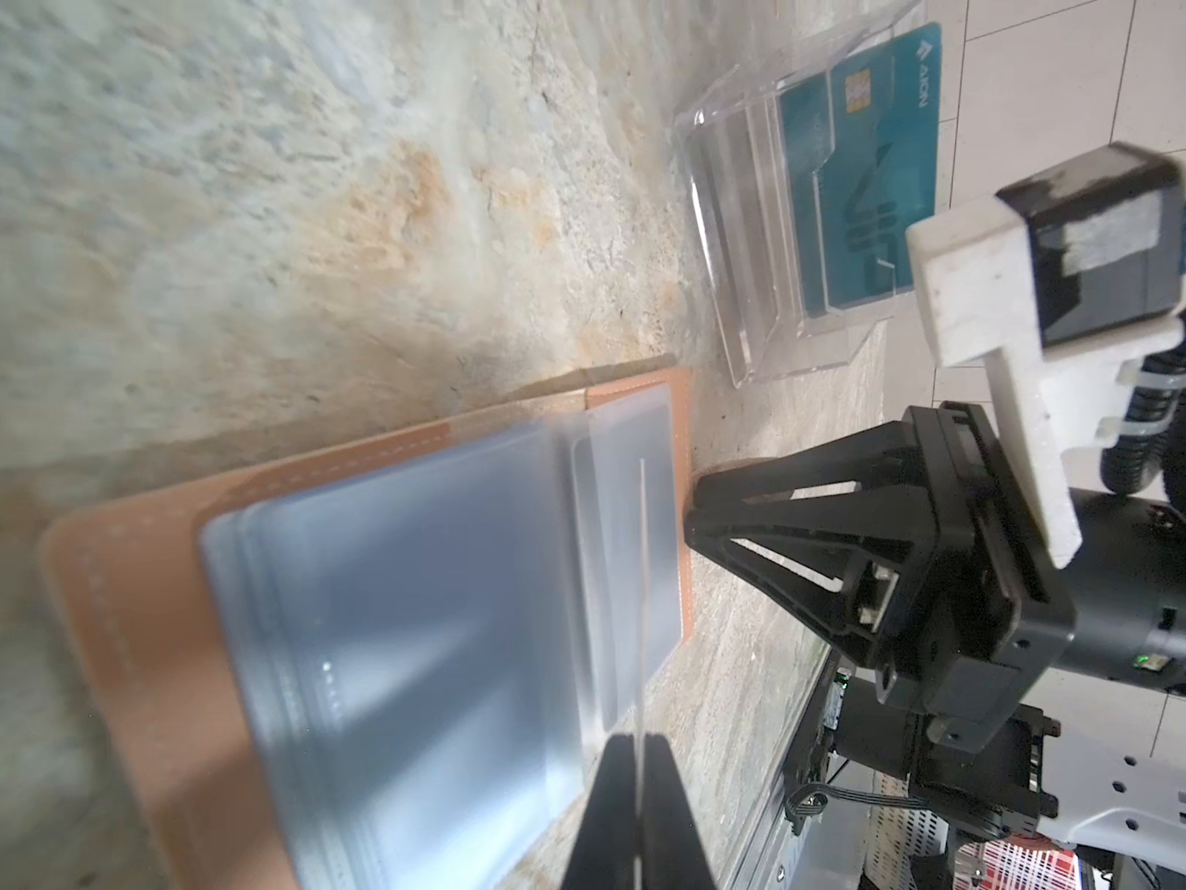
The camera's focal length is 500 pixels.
Give me the width of the teal card seen at (862, 113), please. A rough figure will do.
0.05 meters.
Estimate the camera's range to the teal card seen at (862, 113). A rough figure will do.
0.18 meters.
